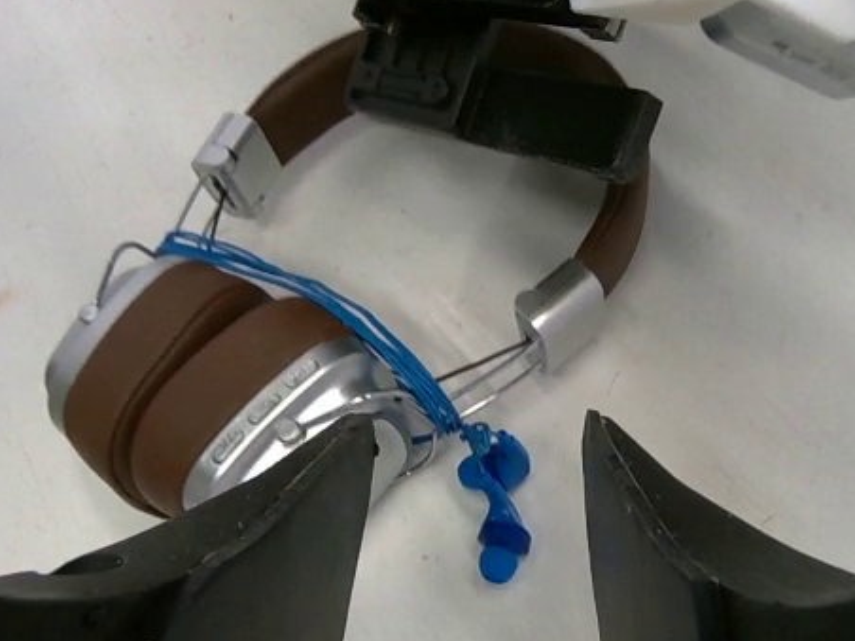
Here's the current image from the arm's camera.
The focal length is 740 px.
* **forward gripper travel left to the headphones at (190, 377):** 3.6 cm
* **the headphones at (190, 377) horizontal offset from tool tip:** Left: 7.8 cm
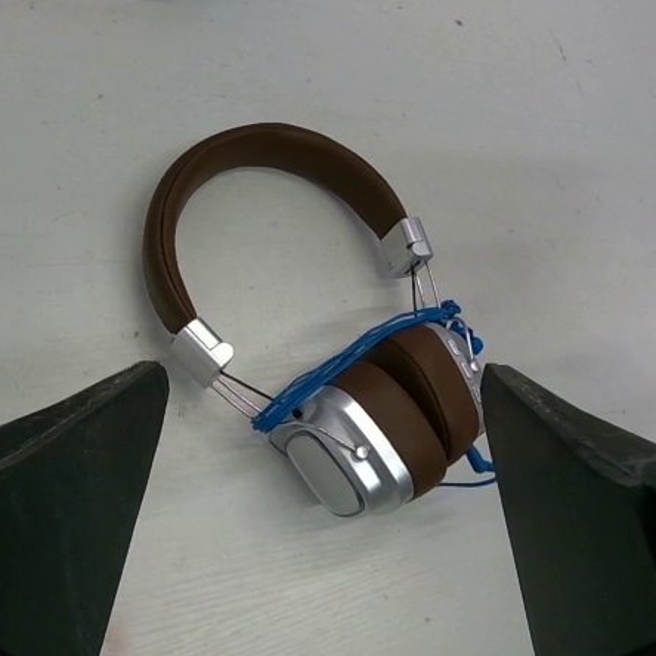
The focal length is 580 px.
* **forward gripper travel left to the ear cup at (390, 408):** 5.2 cm
* **the silver bracket at (407, 247) horizontal offset from tool tip:** Right: 4.2 cm
